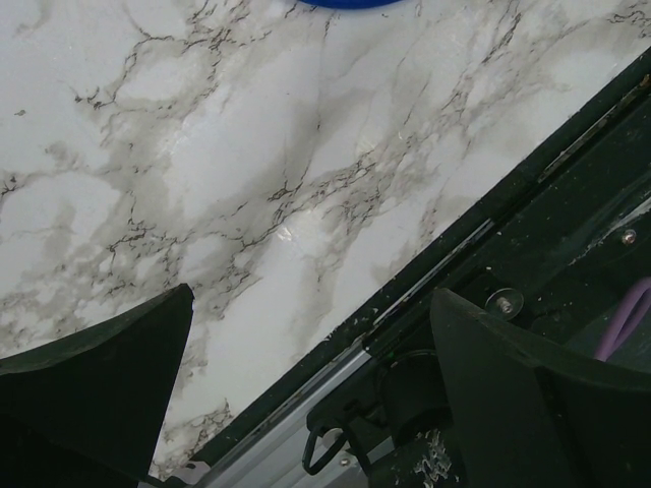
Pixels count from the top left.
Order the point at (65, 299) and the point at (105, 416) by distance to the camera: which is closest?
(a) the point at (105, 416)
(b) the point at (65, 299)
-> a
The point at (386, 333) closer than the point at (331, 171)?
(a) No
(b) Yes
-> a
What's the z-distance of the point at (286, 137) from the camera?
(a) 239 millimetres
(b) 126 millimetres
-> a
